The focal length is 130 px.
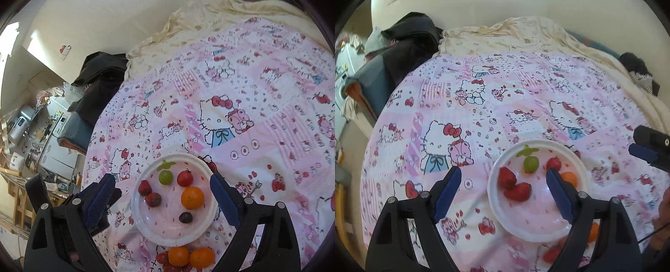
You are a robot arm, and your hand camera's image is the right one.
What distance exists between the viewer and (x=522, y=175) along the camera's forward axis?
9.31 inches

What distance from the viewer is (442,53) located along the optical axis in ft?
1.851

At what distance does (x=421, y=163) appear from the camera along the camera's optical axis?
20.6 centimetres

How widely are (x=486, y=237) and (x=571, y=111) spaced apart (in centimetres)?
36.4

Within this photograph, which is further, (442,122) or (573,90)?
(573,90)

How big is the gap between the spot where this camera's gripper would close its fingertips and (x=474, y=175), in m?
0.102

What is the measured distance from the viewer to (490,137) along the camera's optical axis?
26.9 cm

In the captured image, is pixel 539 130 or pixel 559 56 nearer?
pixel 539 130

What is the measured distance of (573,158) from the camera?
0.794ft

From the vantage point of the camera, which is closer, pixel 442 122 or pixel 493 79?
pixel 442 122

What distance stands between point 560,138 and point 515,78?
26.7 centimetres

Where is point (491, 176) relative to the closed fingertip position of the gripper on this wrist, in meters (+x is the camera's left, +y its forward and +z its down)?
(0.020, 0.077, 0.035)

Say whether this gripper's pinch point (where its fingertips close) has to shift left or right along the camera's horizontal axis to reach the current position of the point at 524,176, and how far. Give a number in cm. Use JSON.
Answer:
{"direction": "right", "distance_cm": 4.2}

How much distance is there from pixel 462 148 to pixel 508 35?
1165 mm

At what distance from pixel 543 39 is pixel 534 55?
20.52 inches

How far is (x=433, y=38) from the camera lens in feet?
2.151

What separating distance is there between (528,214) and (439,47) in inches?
39.24

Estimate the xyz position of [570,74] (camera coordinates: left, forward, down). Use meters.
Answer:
(-0.307, 0.490, -0.277)

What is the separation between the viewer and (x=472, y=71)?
17.86 inches

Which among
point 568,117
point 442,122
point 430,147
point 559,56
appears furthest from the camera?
point 559,56

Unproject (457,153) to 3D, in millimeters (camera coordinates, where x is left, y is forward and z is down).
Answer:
(87, 229, 36)

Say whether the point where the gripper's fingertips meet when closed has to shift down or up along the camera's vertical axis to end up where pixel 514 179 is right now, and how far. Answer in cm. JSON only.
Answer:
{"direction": "down", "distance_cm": 4.1}

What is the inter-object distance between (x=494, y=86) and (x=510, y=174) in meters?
0.287

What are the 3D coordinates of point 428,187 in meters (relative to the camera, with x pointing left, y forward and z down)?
(0.130, 0.184, 0.094)

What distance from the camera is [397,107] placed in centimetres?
24.7

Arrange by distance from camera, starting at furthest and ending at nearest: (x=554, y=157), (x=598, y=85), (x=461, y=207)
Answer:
(x=598, y=85) → (x=554, y=157) → (x=461, y=207)

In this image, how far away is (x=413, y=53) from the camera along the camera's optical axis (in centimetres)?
52.6
